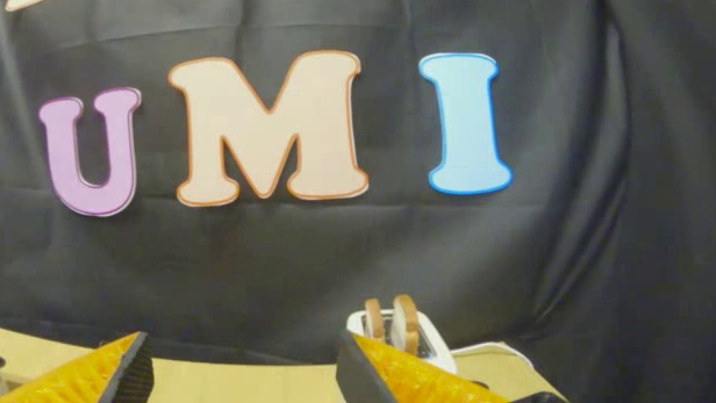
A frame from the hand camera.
[request] The spot at pixel (406,127) from the white toaster located at (398,337), distance? Tell me briefly.
[reply] approx 44.1 cm
[request] what's the real distance the spot at pixel (516,230) to the spot at pixel (427,126)
Tell me briefly.
[reply] 29.7 cm
[request] Could you work out the distance between the spot at pixel (136,193) and the spot at pixel (202,254)? Tell me briefly.
[reply] Around 19.8 cm, point to point.
[request] When you look at this photo, can you tell me which of the two, the spot at pixel (406,127) or the white toaster located at (398,337), is positioned farther away from the camera that took it? Tell me briefly.
[reply] The spot at pixel (406,127) lies farther out.
[request] what is distance of the spot at pixel (202,254) to the camera
Tell me briefly.
[reply] Approximately 68.7 cm.
[request] Please report the distance between the lens and the spot at pixel (136,193). Tell me briefly.
[reply] It's roughly 65.1 cm from the lens.
[request] Camera-wise, the spot at pixel (299,400) or the spot at pixel (427,126), which is closer? Tell me briefly.
[reply] Going with the spot at pixel (299,400).
